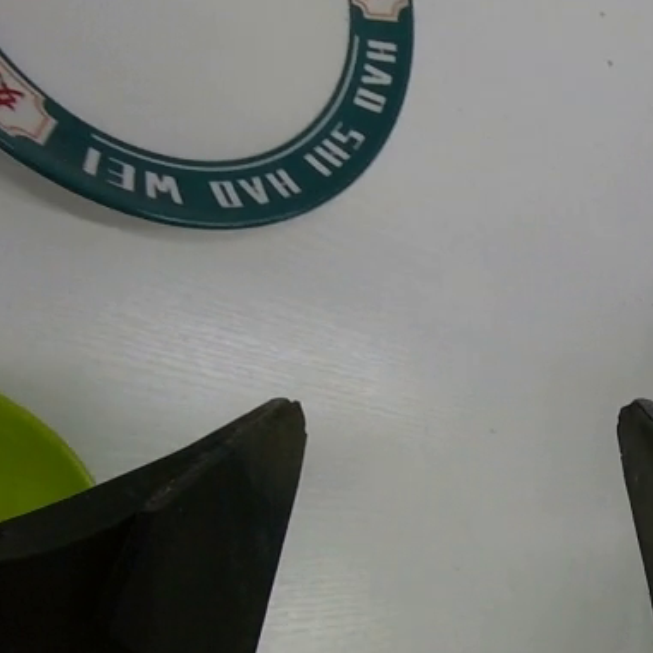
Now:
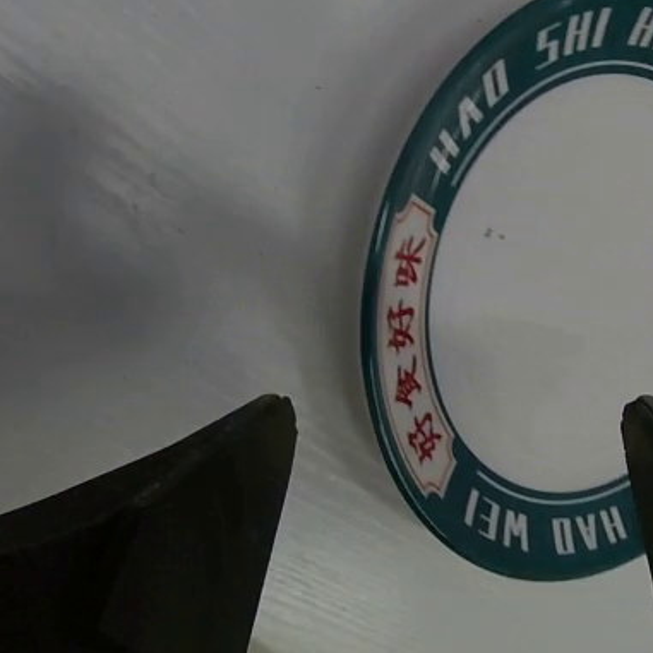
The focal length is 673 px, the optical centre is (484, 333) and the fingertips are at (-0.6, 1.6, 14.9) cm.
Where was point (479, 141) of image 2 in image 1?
out of view
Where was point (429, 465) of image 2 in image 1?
[10, 113]
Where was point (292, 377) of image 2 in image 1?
out of view
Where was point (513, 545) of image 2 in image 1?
[161, 198]
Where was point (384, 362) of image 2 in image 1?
out of view
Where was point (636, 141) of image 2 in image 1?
out of view
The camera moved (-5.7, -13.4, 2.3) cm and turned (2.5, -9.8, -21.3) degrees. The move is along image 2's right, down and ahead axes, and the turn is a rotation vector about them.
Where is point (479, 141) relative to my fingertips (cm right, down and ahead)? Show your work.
In image 1: out of view, so can't triangulate
Depth ~ 18.6 cm
Right of the camera = (x - centre x) * depth / focal length = (479 - 484) * 18.6 / 673 = -0.1 cm
Down from the camera = (y - centre y) * depth / focal length = (141 - 333) * 18.6 / 673 = -5.3 cm
Offset = (right, down, depth) - fingertips = (-0.1, -5.3, 18.6) - (-0.6, 1.6, 14.9) = (0.5, -6.9, 3.7) cm
If I closed now, would that point be between the fingertips? no
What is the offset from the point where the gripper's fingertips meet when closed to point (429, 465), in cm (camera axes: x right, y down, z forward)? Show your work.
In image 1: (10, 113)
Lens distortion: small
Corrected for the turn = (10, 113) rotated by (-2.5, 9.8, 21.3) degrees = (261, 41)
Shift in y = 41 - 465 = -424 px
Pixels from centre = 41 - 333 = -292 px
Depth = (focal length * move down - pixels from centre * move ahead) / shift = (673 * (-13.4) - (-292) * 2.3) / (-424) = (-9018.2 - (-671.6)) / (-424) = -8346.6 / (-424) = 19.7 cm
Right of the camera = (x - centre x) * depth / focal length = (429 - 484) * 19.7 / 673 = -1.6 cm
Down from the camera = (y - centre y) * depth / focal length = (465 - 333) * 19.7 / 673 = 3.9 cm
Offset = (right, down, depth) - fingertips = (-1.6, 3.9, 19.7) - (-0.6, 1.6, 14.9) = (-1.0, 2.3, 4.8) cm
If I closed now, would that point be between the fingertips? no
